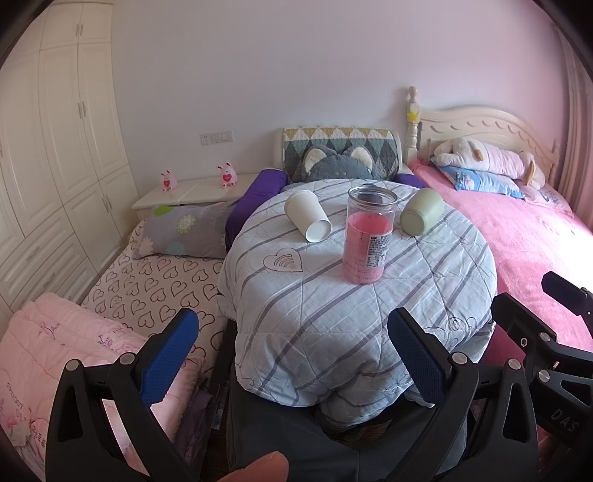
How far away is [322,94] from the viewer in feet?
3.892

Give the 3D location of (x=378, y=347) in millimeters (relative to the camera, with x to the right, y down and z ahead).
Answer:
(109, 129, 251)

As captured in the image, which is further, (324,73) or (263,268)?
(324,73)

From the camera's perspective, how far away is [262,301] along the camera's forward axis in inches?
13.08

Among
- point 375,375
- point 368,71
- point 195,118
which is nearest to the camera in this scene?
point 375,375

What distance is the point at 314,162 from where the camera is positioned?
1.152 m

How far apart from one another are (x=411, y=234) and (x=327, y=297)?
0.241 meters

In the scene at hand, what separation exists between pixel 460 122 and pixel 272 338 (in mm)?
1666

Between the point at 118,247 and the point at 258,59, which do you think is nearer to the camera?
the point at 258,59

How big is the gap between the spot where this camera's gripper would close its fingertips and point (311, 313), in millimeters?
180

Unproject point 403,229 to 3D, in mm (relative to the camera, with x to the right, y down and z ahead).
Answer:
(231, -31, 433)

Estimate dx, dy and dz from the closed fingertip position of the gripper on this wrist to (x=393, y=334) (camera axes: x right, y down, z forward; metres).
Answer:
(0.053, 0.012, -0.027)

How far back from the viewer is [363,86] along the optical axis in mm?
1109

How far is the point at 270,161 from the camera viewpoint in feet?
4.897

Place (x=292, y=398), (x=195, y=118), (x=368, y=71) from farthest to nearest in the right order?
(x=195, y=118) → (x=368, y=71) → (x=292, y=398)

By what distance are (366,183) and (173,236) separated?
1.004 meters

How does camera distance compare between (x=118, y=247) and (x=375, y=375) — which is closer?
(x=375, y=375)

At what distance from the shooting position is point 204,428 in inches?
20.21

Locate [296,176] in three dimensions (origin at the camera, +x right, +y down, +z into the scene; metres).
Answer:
(0.027, -0.376, 1.231)

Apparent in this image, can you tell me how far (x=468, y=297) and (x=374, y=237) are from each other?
19.3 centimetres

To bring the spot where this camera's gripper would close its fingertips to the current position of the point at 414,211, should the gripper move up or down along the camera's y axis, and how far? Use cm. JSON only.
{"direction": "up", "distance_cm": 9.7}

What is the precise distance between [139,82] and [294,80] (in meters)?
1.275

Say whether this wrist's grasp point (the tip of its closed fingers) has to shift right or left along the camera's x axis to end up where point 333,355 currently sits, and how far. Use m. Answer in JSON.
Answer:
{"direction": "right", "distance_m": 0.055}

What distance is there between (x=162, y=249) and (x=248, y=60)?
129.0 cm

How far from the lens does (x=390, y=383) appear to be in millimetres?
254

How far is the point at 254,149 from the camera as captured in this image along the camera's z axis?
146.1 centimetres

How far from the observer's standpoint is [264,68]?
112.3cm
